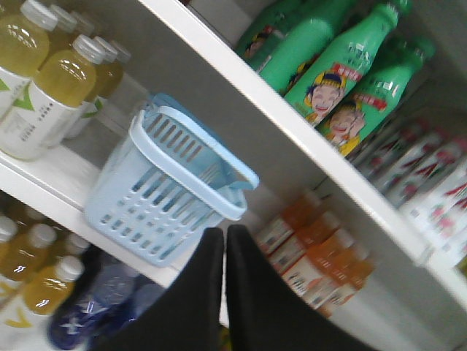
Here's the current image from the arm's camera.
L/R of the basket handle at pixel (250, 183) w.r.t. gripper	right
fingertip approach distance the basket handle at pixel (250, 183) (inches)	13.9
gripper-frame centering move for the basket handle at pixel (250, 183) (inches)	right by 1.7, down by 5.6
